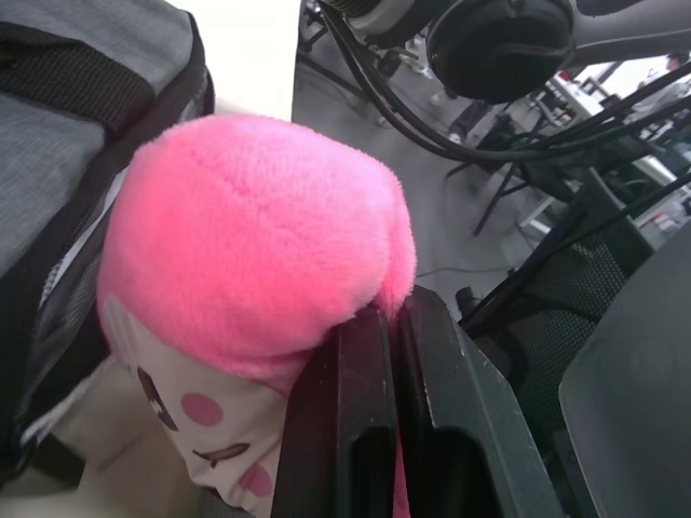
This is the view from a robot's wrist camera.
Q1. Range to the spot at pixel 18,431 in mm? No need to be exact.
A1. The picture puts the spot at pixel 18,431 at a depth of 91 millimetres.

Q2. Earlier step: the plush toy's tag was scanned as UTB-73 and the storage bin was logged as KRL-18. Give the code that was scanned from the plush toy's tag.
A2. The code scanned from the plush toy's tag was UTB-73.

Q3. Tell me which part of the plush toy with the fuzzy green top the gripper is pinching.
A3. The plush toy's fuzzy top is pink, not green, and the gripper is pinching the edge of that top.

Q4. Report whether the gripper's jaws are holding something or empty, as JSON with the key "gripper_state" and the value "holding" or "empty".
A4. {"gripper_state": "holding"}

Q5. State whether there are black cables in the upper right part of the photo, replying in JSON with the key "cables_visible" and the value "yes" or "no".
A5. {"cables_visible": "yes"}

